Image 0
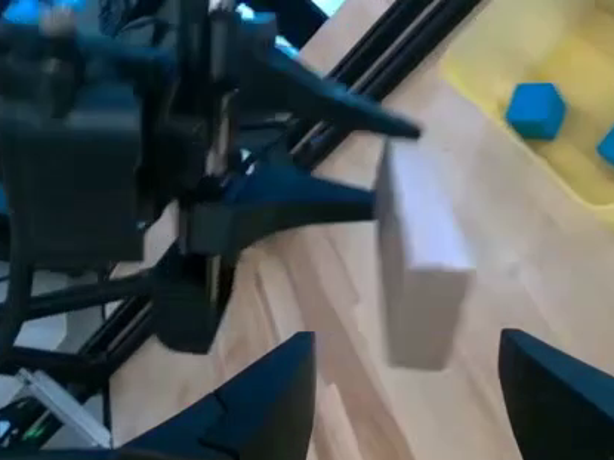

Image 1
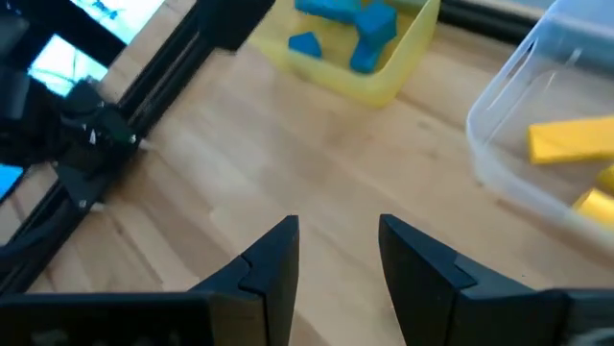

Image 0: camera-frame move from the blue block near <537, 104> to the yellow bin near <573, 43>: 4.2 cm right, 6.1 cm up and 3.8 cm forward
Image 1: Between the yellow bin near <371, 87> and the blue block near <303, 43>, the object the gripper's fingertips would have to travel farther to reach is the blue block.
